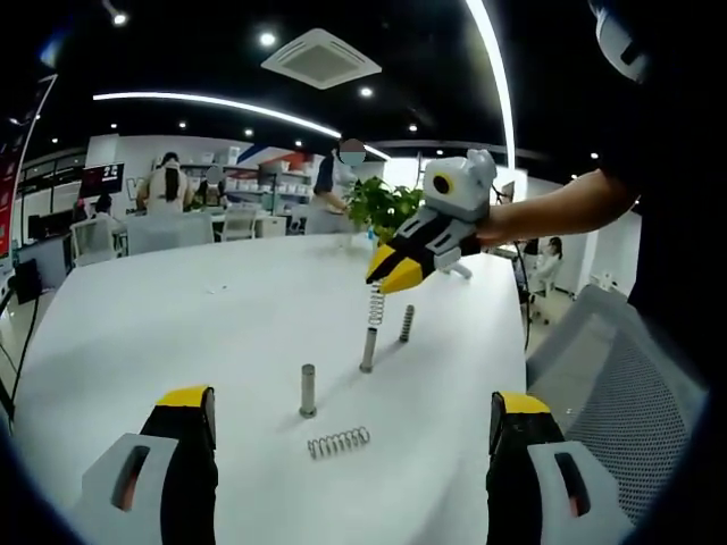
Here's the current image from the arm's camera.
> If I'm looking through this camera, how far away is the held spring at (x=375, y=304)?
25.6 centimetres
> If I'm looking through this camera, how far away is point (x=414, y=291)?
60.8 centimetres
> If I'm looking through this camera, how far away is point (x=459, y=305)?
53.3 centimetres
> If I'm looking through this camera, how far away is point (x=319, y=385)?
24.5 centimetres
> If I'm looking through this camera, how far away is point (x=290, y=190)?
513.4 centimetres
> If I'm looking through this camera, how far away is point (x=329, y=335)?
35.5 centimetres
